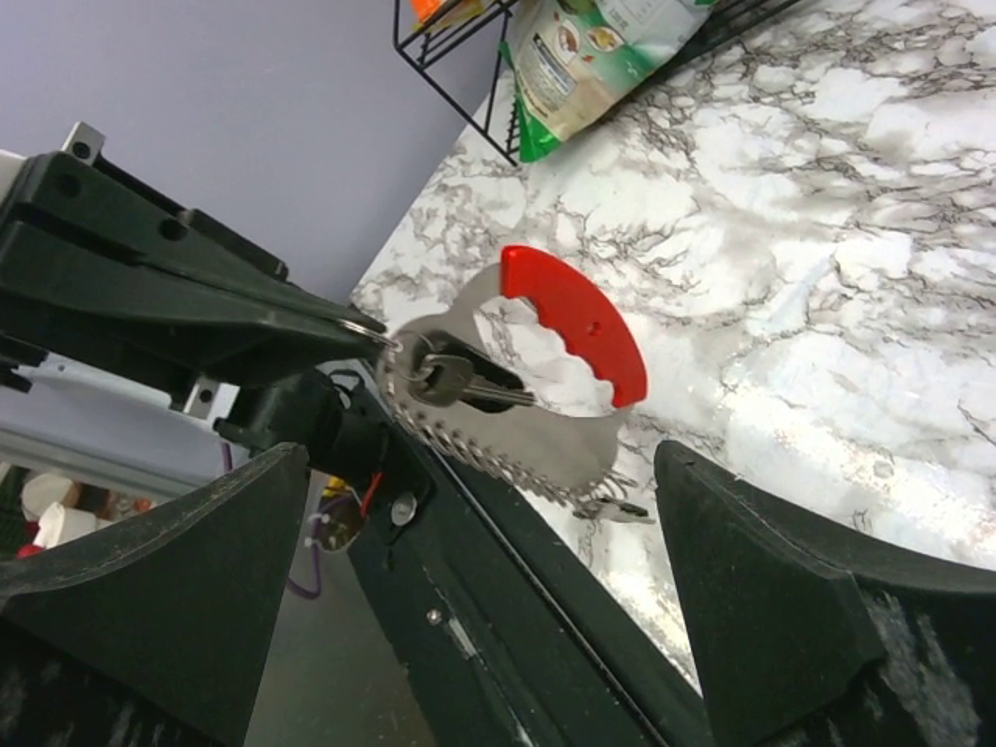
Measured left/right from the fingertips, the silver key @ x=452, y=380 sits 1.2 cm to the left.
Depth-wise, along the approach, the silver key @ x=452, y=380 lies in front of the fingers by 6.8 cm.
